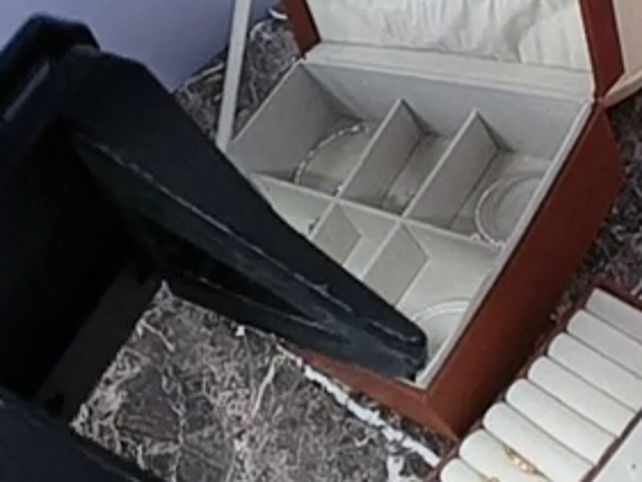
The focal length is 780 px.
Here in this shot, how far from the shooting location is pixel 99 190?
157 mm

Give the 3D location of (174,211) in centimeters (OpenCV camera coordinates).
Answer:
(-2.6, -0.5, 13.6)

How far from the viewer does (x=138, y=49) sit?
736mm

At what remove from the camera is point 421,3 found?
16.86 inches

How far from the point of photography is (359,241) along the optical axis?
46.4cm

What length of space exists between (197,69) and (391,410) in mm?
430

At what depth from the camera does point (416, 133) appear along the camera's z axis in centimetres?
49.8

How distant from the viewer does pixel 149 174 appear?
134mm

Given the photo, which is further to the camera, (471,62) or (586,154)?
(471,62)

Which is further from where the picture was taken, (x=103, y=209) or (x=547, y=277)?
(x=547, y=277)

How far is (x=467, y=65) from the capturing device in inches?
17.11

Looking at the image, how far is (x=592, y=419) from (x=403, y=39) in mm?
252

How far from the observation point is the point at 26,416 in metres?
0.11

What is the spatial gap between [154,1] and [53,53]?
606 mm

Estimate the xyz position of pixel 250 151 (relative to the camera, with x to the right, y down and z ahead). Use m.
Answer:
(-0.046, -0.059, 0.511)

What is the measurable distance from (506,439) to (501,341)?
0.155ft

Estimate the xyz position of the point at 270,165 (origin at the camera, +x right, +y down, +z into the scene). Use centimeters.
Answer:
(-3.4, -5.1, 52.6)

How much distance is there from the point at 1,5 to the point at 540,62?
494 mm

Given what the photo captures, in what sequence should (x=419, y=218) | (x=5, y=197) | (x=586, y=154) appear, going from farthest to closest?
(x=419, y=218) → (x=586, y=154) → (x=5, y=197)

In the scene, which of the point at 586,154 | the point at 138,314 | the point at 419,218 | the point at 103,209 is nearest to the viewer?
the point at 103,209

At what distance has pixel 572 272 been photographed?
15.38 inches

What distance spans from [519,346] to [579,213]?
72 millimetres
